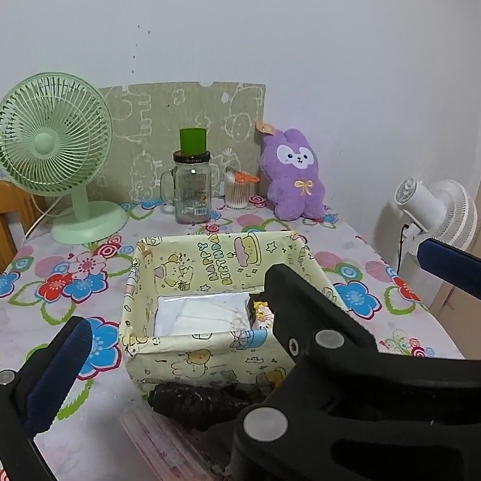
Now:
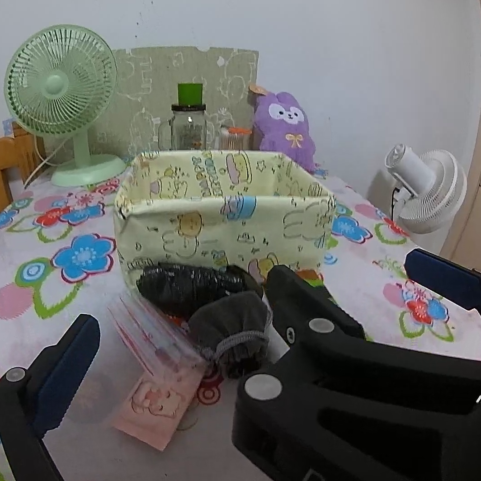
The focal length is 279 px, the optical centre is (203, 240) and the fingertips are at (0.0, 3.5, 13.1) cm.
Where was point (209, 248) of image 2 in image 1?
[218, 370]
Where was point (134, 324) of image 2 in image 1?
[147, 440]
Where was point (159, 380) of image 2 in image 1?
out of view
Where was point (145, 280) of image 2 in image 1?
[155, 398]
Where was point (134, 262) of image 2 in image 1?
[144, 380]
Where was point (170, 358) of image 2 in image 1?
[183, 475]
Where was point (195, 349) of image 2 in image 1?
[205, 466]
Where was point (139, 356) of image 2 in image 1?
[155, 470]
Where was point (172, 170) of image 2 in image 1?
[177, 256]
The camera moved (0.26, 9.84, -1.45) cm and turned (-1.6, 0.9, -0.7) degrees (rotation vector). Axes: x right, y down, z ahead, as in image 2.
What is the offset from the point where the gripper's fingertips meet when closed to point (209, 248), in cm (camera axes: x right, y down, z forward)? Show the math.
In image 1: (218, 370)
Lens distortion: too large to triangulate
Depth by eye ≈ 23.9 cm
Right of the camera = (x - centre x) × depth / focal length = (209 - 203) × 23.9 / 279 = 0.5 cm
Down from the camera = (y - centre y) × depth / focal length = (248 - 240) × 23.9 / 279 = 0.7 cm
Offset = (right, down, depth) - fingertips = (0.5, 0.7, 23.9) - (0.0, 3.5, 13.1) = (0.5, -2.8, 10.8) cm
If I closed now, would that point be between the fingertips? no
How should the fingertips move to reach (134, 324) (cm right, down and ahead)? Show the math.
In image 1: (147, 440)
Lens distortion: too large to triangulate
Depth by eye ≈ 20.5 cm
Right of the camera ≈ -5.4 cm
Down from the camera ≈ 6.5 cm
Offset = (right, down, depth) - fingertips = (-5.4, 6.5, 20.5) - (0.0, 3.5, 13.1) = (-5.4, 3.0, 7.4) cm
If I closed now, would that point be between the fingertips? no
